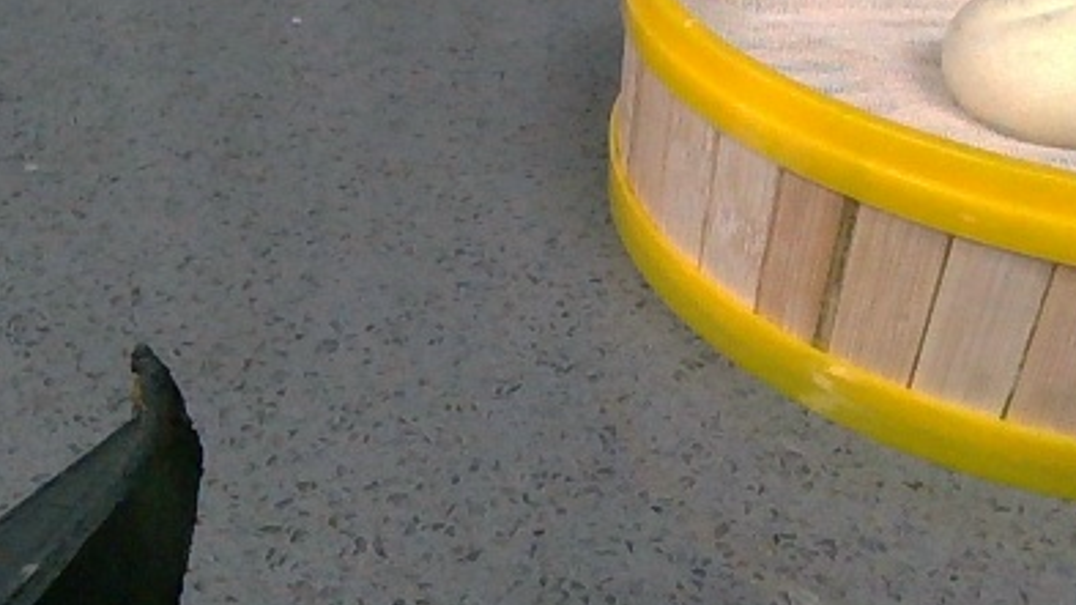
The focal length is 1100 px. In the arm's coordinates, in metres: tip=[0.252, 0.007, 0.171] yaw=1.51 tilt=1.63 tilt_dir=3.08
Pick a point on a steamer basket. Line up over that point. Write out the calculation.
Steamer basket: pixel (904, 288)
Where the gripper would land: below the image
Error right in the image ≈ 0.060 m
Error up in the image ≈ 0.095 m
Image right, in the arm's axes = (cos(yaw), sin(yaw)) = (cos(1.51), sin(1.51)) = (0.061, 0.998)
Image up, in the arm's axes = (-sin(yaw), cos(yaw)) = (-0.998, 0.061)
Move = error right × image right + error up × image up = 0.060 × (0.061, 0.998) + 0.095 × (-0.998, 0.061) = (-0.091, 0.066) m
Target = tip + move = (0.252, 0.007) + (-0.091, 0.066) = (0.161, 0.073) m
Distance to move = √((-0.091)² + 0.066²) = 0.112 m
Already lined up (within 0.02 m)? 0.112 ≥ 0.02, so no
